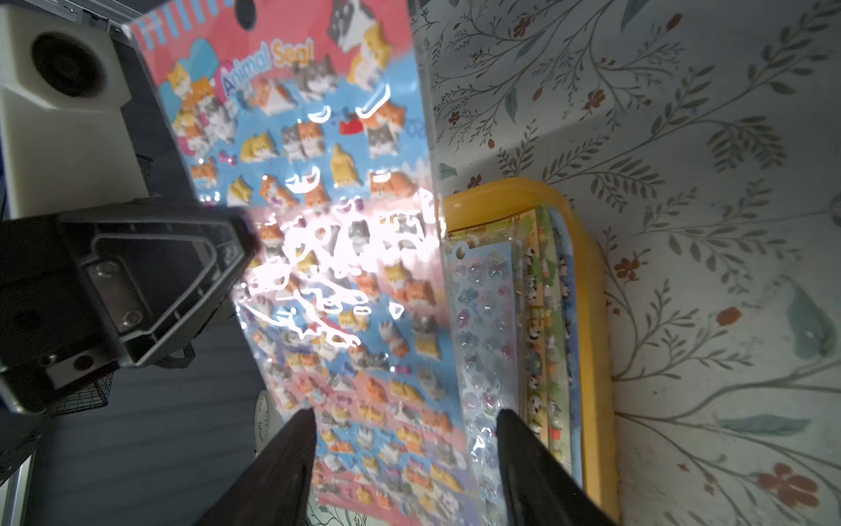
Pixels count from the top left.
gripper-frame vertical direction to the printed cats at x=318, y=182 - up
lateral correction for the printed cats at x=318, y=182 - left: 3.1 cm
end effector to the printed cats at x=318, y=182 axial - 3.8 cm
